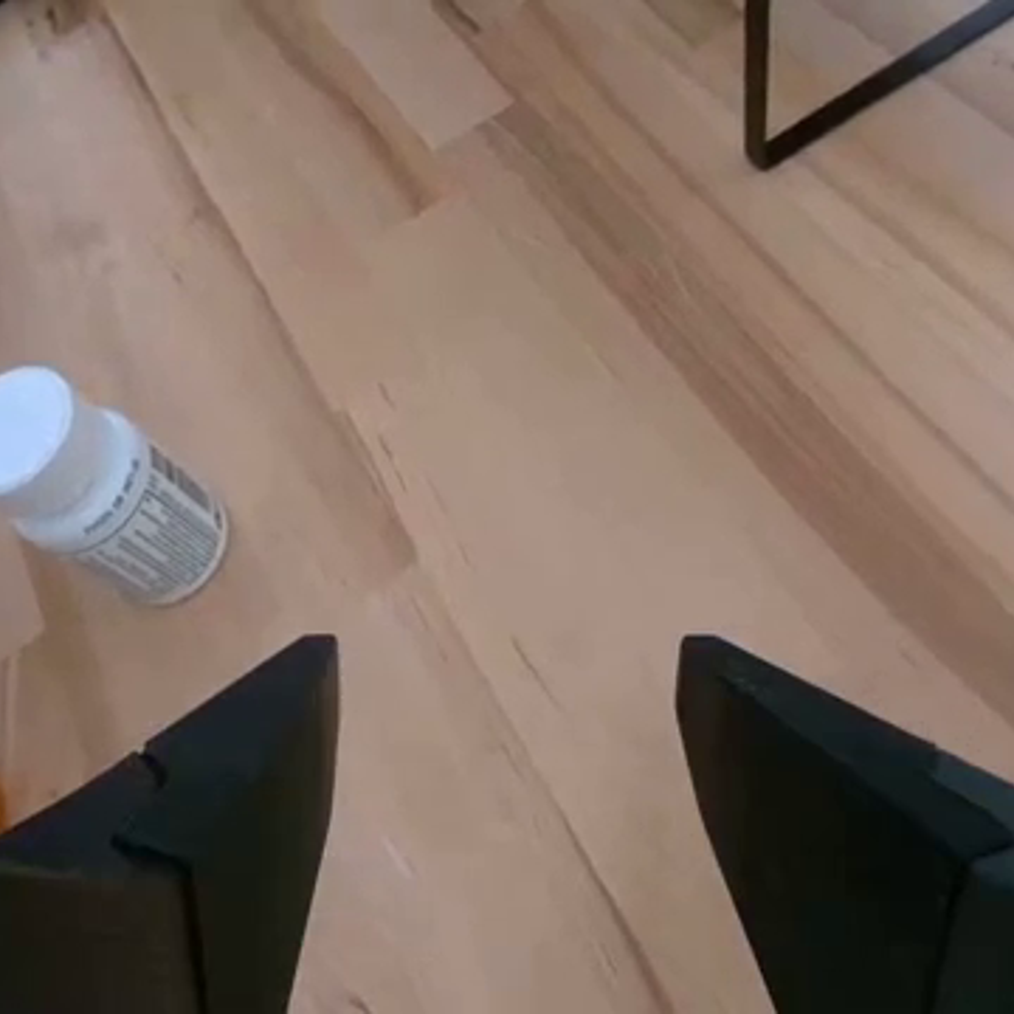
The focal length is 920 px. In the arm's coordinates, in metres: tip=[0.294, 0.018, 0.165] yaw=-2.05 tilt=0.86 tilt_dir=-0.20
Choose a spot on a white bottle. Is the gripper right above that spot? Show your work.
White bottle: at (49, 454)
Spot straight below the gripper: (664, 841)
Gap right in the image ≈ -0.152 m
Gap up in the image ≈ 0.100 m
Image right, in the arm's axes = (cos(yaw), sin(yaw)) = (cos(-2.05), sin(-2.05)) = (-0.461, -0.887)
Image up, in the arm's axes = (-sin(yaw), cos(yaw)) = (0.887, -0.461)
Move = gap right × image right + gap up × image up = -0.152 × (-0.461, -0.887) + 0.100 × (0.887, -0.461) = (0.159, 0.089) m
Goal = tip + move = (0.294, 0.018) + (0.159, 0.089) = (0.453, 0.107) m
Length of the move = √(0.159² + 0.089²) = 0.182 m
Lined up (within 0.02 m)? 0.182 ≥ 0.02, so no
